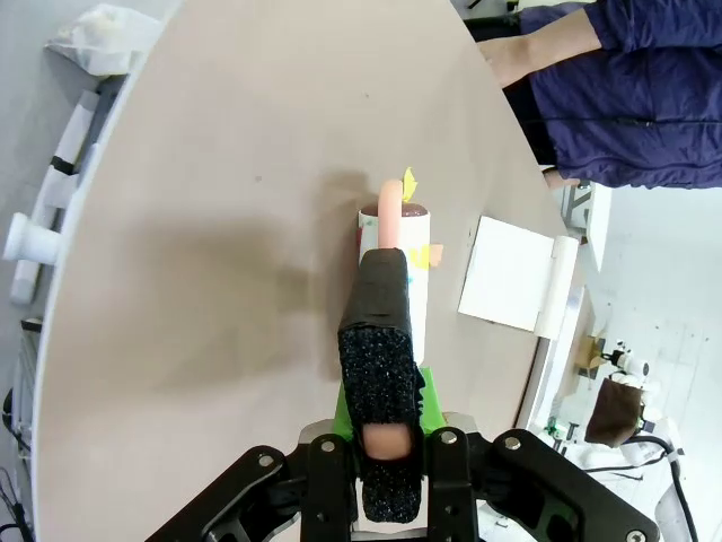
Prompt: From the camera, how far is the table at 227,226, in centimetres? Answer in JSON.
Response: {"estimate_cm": 18.0}

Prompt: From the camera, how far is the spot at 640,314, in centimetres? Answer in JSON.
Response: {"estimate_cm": 351.1}

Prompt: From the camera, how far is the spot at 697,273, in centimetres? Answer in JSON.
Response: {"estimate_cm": 316.8}

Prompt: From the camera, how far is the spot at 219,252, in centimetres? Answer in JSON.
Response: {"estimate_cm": 17.9}

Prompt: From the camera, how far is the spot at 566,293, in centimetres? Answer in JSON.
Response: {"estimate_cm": 38.3}

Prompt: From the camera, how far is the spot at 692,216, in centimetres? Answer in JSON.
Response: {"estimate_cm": 315.0}

